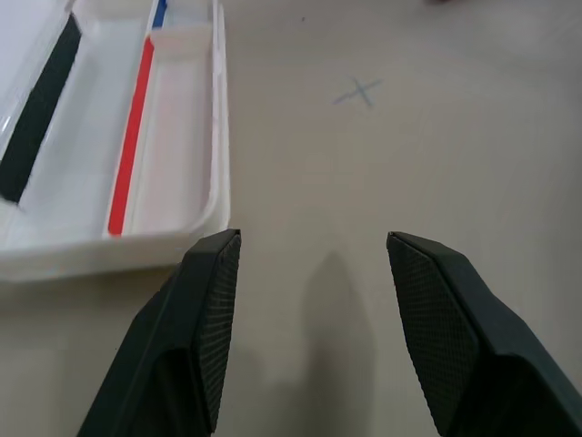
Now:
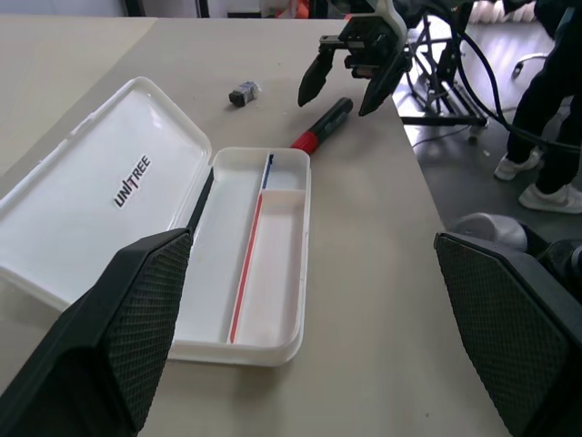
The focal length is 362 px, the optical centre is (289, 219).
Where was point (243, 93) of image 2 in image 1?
out of view
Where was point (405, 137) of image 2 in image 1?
out of view
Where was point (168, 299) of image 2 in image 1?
on the gripper
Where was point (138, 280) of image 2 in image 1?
on the gripper
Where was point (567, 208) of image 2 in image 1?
out of view
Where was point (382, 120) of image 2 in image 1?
out of view
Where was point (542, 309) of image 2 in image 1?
on the gripper
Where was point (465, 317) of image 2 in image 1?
on the gripper
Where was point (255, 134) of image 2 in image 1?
out of view
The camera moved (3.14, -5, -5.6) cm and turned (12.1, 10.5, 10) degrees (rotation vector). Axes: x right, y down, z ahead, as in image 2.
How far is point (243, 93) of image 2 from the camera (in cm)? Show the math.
Match in image 1: out of view, so can't triangulate
Depth by eye ≈ 42.1 cm
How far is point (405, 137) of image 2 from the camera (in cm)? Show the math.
Match in image 1: out of view, so can't triangulate
Depth by eye ≈ 38.9 cm
